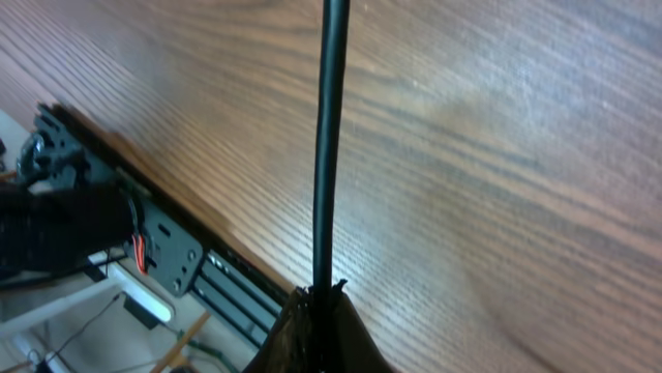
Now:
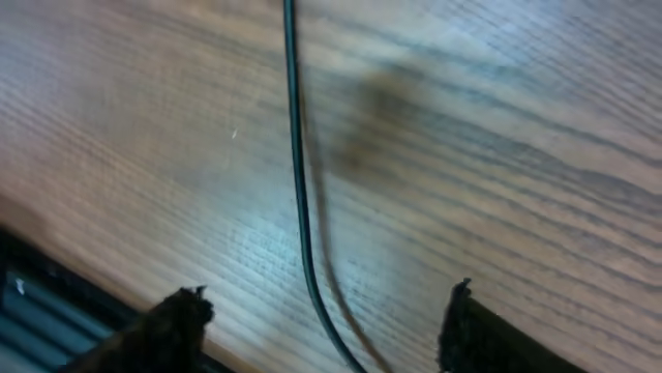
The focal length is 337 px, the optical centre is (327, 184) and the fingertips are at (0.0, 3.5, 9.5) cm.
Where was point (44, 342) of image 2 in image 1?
[235, 307]
